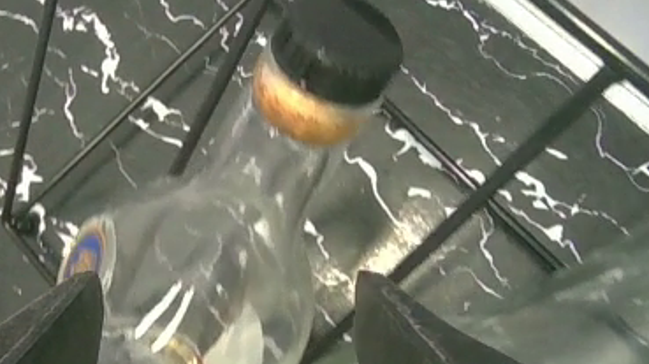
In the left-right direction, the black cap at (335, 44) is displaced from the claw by 2.3 centimetres right.
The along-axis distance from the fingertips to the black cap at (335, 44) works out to 3.7 centimetres.
